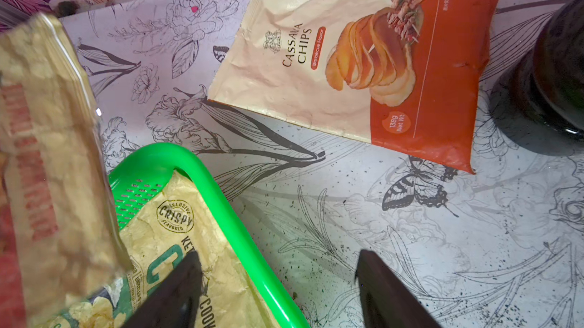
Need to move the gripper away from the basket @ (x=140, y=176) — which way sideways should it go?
Right.
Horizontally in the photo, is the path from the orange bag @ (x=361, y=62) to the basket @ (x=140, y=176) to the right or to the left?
Left.
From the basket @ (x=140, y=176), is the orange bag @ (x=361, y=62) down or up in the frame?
Up.
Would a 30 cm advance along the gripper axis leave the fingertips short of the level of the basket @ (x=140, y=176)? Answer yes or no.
No.
